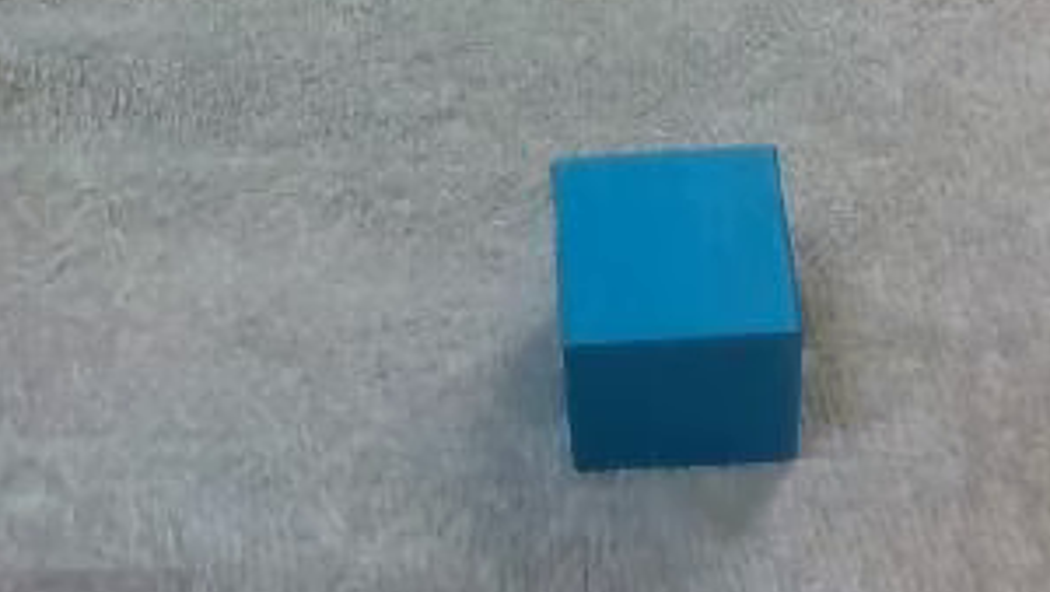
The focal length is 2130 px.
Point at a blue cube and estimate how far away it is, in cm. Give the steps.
Pixel: (677, 299)
Opposite edges: (671, 148), (688, 466)
Apparent size = √((688 - 671)² + (466 - 148)²) = 318 px
Actual size ≈ 5.3 cm
Depth = focal length × actual size / apparent size = 2130 × 5.3 / 318 = 35.5 cm
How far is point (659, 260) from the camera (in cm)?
34.3
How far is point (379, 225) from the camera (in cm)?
39.7
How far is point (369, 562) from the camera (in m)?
0.35
